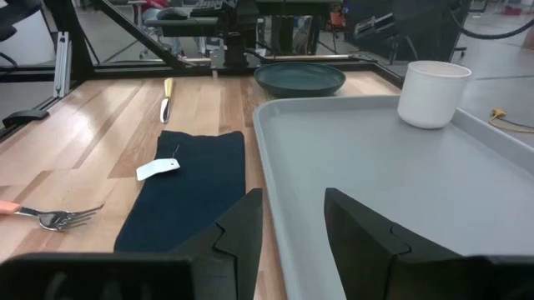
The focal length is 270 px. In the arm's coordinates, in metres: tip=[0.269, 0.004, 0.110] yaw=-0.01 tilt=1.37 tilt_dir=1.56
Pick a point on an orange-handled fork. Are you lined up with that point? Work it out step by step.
Orange-handled fork: at (60, 220)
Where the gripper would land, going straight down: below the image
Error right in the image ≈ -0.214 m
Error up in the image ≈ 0.107 m
Image right, in the arm's axes = (cos(yaw), sin(yaw)) = (cos(-0.01), sin(-0.01)) = (1.000, -0.010)
Image up, in the arm's axes = (-sin(yaw), cos(yaw)) = (0.010, 1.000)
Move = error right × image right + error up × image up = -0.214 × (1.000, -0.010) + 0.107 × (0.010, 1.000) = (-0.213, 0.109) m
Target = tip + move = (0.269, 0.004) + (-0.213, 0.109) = (0.056, 0.113) m
Distance to move = √((-0.213)² + 0.109²) = 0.239 m
Lined up (within 0.02 m)? 0.239 ≥ 0.02, so no
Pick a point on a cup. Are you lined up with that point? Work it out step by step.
Cup: at (436, 78)
Where the gripper would land, going straight down: below the image
Error right in the image ≈ 0.232 m
Error up in the image ≈ 0.303 m
Image right, in the arm's axes = (cos(yaw), sin(yaw)) = (cos(-0.01), sin(-0.01)) = (1.000, -0.010)
Image up, in the arm's axes = (-sin(yaw), cos(yaw)) = (0.010, 1.000)
Move = error right × image right + error up × image up = 0.232 × (1.000, -0.010) + 0.303 × (0.010, 1.000) = (0.235, 0.301) m
Target = tip + move = (0.269, 0.004) + (0.235, 0.301) = (0.504, 0.305) m
Distance to move = √(0.235² + 0.301²) = 0.382 m
Lined up (within 0.02 m)? 0.382 ≥ 0.02, so no
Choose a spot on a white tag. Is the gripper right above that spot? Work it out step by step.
White tag: at (162, 165)
Where the gripper would land, going straight down: below the image
Error right in the image ≈ -0.136 m
Error up in the image ≈ 0.187 m
Image right, in the arm's axes = (cos(yaw), sin(yaw)) = (cos(-0.01), sin(-0.01)) = (1.000, -0.010)
Image up, in the arm's axes = (-sin(yaw), cos(yaw)) = (0.010, 1.000)
Move = error right × image right + error up × image up = -0.136 × (1.000, -0.010) + 0.187 × (0.010, 1.000) = (-0.134, 0.188) m
Target = tip + move = (0.269, 0.004) + (-0.134, 0.188) = (0.135, 0.192) m
Distance to move = √((-0.134)² + 0.188²) = 0.231 m
Lined up (within 0.02 m)? 0.231 ≥ 0.02, so no
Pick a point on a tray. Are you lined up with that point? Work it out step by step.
Tray: at (444, 178)
Where the gripper would land, going straight down: below the image
Error right in the image ≈ 0.212 m
Error up in the image ≈ 0.183 m
Image right, in the arm's axes = (cos(yaw), sin(yaw)) = (cos(-0.01), sin(-0.01)) = (1.000, -0.010)
Image up, in the arm's axes = (-sin(yaw), cos(yaw)) = (0.010, 1.000)
Move = error right × image right + error up × image up = 0.212 × (1.000, -0.010) + 0.183 × (0.010, 1.000) = (0.214, 0.181) m
Target = tip + move = (0.269, 0.004) + (0.214, 0.181) = (0.483, 0.185) m
Distance to move = √(0.214² + 0.181²) = 0.280 m
Lined up (within 0.02 m)? 0.280 ≥ 0.02, so no
